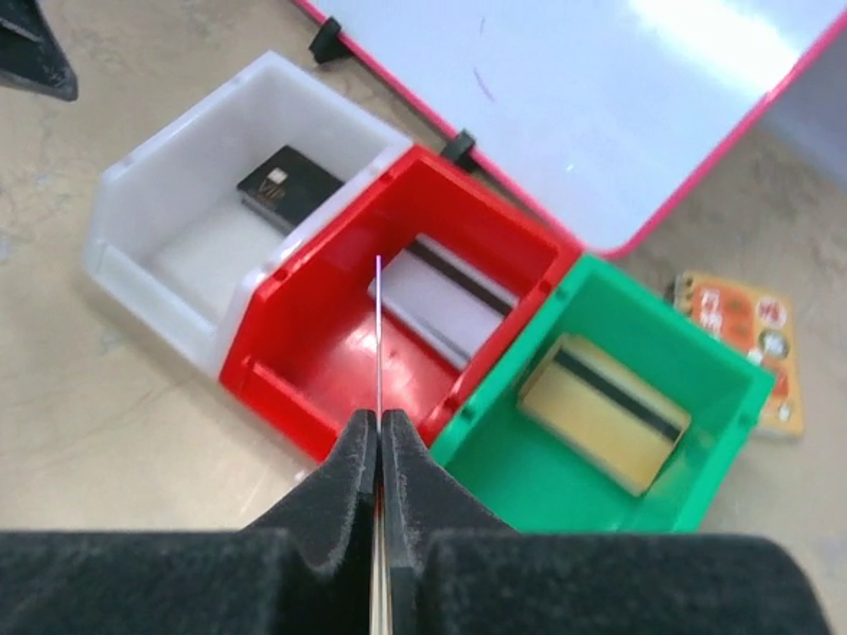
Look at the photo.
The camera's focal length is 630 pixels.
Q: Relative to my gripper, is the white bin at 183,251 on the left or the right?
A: Left.
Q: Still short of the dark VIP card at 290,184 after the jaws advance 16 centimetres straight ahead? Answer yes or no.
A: Yes.
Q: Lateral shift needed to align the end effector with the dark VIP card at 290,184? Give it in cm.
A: 6.5 centimetres left.
